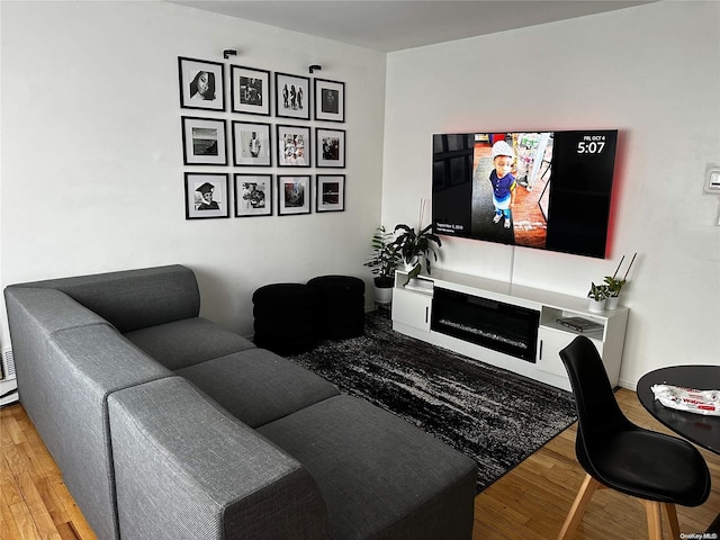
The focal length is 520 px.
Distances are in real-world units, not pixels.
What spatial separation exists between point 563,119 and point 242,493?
3472mm

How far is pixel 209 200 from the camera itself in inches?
151

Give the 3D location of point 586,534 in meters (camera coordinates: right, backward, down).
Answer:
(0.95, -2.17, 1.11)

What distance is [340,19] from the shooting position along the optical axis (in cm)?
374

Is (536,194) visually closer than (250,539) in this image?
No

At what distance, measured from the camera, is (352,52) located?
4566 millimetres

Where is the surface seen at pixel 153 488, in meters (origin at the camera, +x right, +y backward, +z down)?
(-0.54, -1.36, 0.58)

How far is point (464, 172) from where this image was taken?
4.18 metres

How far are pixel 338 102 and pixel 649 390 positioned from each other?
3.44 metres

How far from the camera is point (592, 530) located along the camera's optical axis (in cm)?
219

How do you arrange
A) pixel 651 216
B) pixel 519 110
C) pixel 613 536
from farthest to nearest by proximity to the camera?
pixel 519 110 > pixel 651 216 > pixel 613 536

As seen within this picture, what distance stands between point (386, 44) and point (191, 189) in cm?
213

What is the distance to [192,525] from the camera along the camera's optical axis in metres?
1.20

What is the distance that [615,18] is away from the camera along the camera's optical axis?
3.38 meters

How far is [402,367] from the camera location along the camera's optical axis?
3.83 meters

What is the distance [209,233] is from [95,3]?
1.61 metres

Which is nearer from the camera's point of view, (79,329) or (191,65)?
(79,329)

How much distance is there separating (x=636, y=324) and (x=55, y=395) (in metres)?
3.40

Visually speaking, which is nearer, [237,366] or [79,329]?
[79,329]

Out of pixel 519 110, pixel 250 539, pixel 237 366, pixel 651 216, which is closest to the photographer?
pixel 250 539

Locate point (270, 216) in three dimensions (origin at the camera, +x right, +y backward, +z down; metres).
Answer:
(-0.73, -4.24, -0.44)

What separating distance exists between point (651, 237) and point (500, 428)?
1.61 meters

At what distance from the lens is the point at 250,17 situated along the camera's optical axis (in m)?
3.77
